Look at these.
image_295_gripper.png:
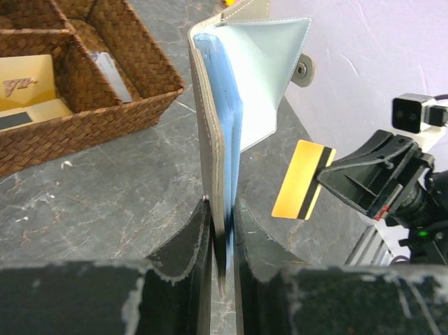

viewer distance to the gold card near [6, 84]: 29.2 cm.
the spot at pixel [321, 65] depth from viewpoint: 74.0 cm.
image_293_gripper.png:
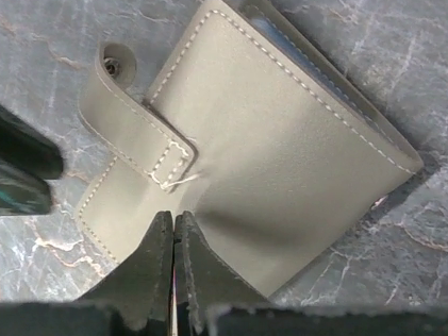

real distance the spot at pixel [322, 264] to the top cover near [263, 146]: 4.6 cm.
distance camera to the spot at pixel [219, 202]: 14.6 cm.
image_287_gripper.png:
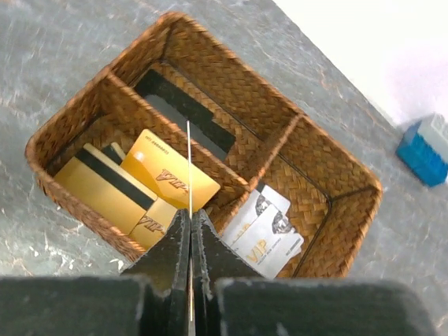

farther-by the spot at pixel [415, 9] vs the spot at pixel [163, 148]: 9.7 cm.
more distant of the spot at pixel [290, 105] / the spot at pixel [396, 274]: The spot at pixel [396, 274].
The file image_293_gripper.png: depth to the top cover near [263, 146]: 13.5 cm.
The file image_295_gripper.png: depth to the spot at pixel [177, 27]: 59.7 cm.
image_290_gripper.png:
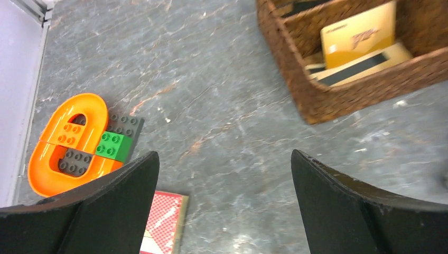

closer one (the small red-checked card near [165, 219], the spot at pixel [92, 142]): The small red-checked card near [165, 219].
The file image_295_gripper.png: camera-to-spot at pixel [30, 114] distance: 31.2 cm.
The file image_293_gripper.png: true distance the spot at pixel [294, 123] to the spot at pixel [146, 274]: 6.2 cm.
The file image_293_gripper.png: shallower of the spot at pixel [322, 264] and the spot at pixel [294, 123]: The spot at pixel [294, 123].
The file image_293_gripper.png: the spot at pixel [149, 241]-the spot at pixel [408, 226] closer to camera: The spot at pixel [149, 241].
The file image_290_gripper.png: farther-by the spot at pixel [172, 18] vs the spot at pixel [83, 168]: 8.2 cm.
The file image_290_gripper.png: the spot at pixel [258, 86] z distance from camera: 30.1 cm.
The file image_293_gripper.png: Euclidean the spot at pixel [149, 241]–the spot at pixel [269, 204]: 4.2 cm.
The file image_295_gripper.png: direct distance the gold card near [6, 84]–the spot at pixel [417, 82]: 71.0 cm.
